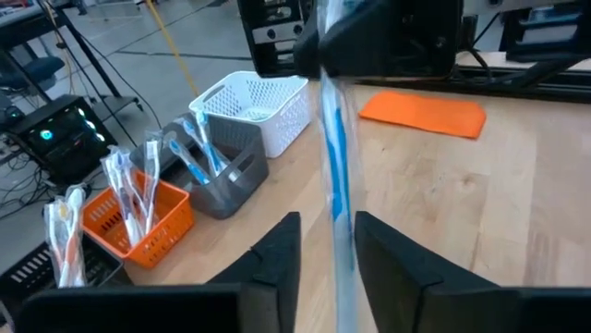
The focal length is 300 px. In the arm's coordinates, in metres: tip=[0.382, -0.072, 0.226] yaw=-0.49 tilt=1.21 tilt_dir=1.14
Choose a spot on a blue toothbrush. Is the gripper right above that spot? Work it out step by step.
Blue toothbrush: at (336, 176)
Spot straight below the gripper: below the image
Gap right in the image ≈ 0.006 m
Gap up in the image ≈ 0.014 m
Image right, in the arm's axes = (cos(yaw), sin(yaw)) = (cos(-0.49), sin(-0.49)) = (0.882, -0.471)
Image up, in the arm's axes = (-sin(yaw), cos(yaw)) = (0.471, 0.882)
Move = gap right * image right + gap up * image up = 0.006 * (0.882, -0.471) + 0.014 * (0.471, 0.882) = (0.012, 0.010) m
Goal = tip + move = (0.382, -0.072) + (0.012, 0.010) = (0.394, -0.062) m
Length of the move = sqrt(0.012^2 + 0.010^2) = 0.016 m
Lined up (within 0.02 m)? 0.016 < 0.02, so yes
